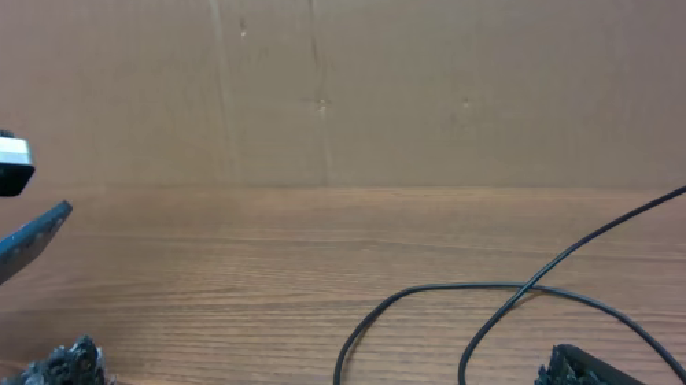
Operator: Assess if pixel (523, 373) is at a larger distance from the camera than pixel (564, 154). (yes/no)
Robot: No.
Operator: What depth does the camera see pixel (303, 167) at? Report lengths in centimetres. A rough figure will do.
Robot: 66 centimeters.
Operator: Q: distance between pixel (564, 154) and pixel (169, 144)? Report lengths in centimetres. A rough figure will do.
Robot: 57 centimeters.
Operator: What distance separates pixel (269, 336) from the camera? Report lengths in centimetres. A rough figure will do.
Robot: 37 centimeters.
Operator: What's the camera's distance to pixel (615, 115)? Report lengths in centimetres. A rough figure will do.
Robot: 55 centimeters.
